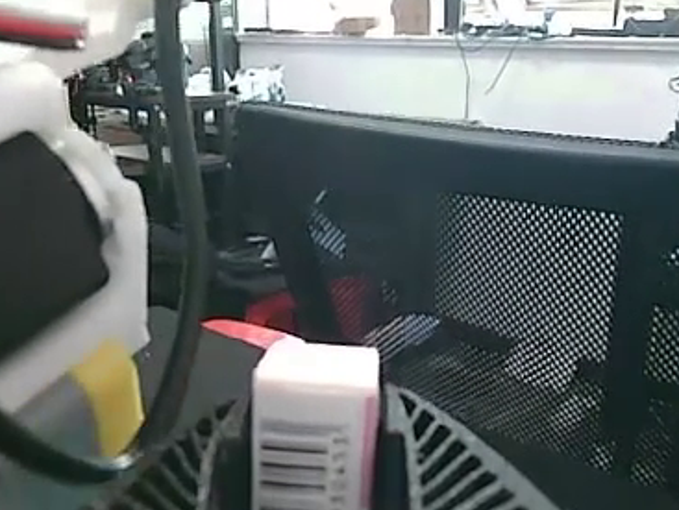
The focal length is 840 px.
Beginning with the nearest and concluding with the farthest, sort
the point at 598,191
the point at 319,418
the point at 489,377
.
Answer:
the point at 319,418 < the point at 598,191 < the point at 489,377

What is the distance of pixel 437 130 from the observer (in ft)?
1.424

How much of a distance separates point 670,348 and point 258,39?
12.344 ft

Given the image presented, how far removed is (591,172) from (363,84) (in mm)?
3240

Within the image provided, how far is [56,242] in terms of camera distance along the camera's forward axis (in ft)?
0.396

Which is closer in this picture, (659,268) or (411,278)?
(659,268)

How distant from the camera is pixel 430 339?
1.718ft

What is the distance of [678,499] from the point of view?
0.427 metres

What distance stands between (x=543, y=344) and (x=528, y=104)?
262.5 centimetres

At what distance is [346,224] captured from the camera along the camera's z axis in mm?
513

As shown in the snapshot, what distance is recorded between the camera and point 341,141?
18.55 inches

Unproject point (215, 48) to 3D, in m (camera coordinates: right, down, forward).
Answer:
(-0.514, -0.857, 3.522)

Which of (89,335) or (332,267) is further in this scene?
(332,267)

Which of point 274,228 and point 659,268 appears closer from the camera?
point 659,268

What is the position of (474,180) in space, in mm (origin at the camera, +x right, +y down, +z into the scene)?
(70, -39, 433)

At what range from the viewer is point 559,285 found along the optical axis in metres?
0.451

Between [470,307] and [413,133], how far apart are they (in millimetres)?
115

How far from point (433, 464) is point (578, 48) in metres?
2.895

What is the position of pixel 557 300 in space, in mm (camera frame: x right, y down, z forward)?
(120, 25, 456)

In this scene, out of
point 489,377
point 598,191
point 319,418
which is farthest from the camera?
point 489,377

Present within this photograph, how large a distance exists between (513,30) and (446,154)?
2.754 meters

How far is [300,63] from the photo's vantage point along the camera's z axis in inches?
150.24

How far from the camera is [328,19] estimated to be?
3.727 meters
